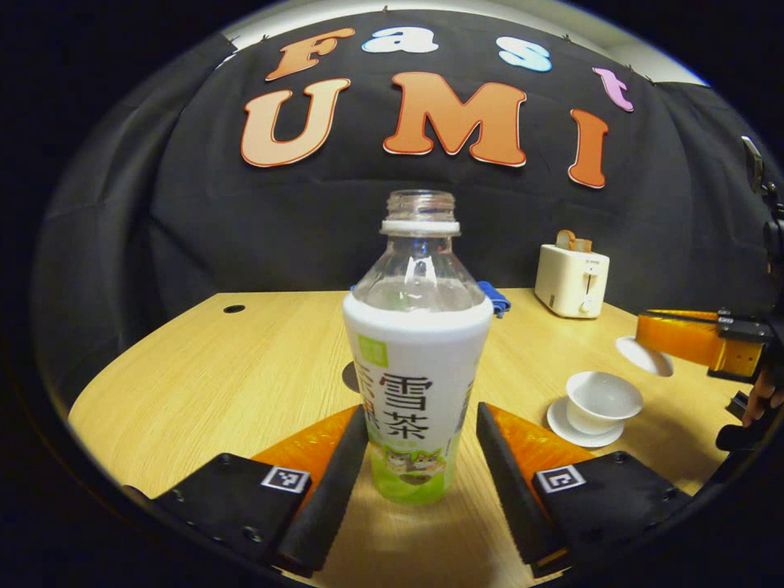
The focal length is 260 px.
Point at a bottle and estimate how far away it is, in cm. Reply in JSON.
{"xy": [416, 307], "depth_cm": 8.6}
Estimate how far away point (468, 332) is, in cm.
8.6
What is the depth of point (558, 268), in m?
0.516
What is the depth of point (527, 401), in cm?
25.4
